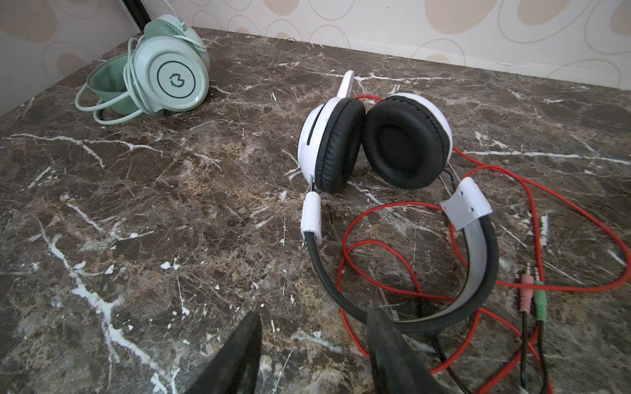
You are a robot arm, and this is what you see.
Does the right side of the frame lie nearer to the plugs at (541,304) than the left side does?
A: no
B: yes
B: yes

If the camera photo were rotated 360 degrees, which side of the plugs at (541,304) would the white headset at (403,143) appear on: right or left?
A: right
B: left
B: left

